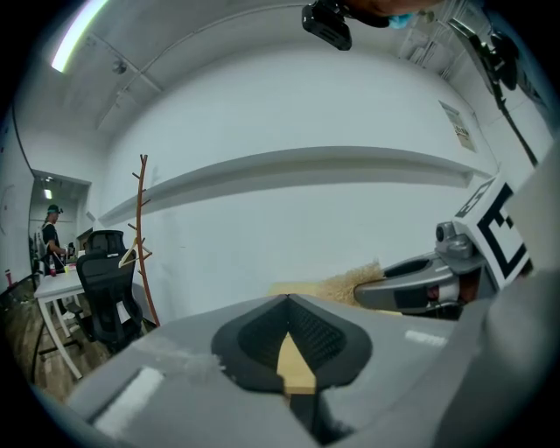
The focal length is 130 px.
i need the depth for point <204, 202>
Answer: 858 millimeters
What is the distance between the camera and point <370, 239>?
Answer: 720 millimeters
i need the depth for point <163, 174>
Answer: 753 millimeters
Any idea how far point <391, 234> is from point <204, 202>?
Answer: 1277 millimeters
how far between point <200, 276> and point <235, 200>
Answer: 625 millimeters
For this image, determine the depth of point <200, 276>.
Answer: 859 millimeters
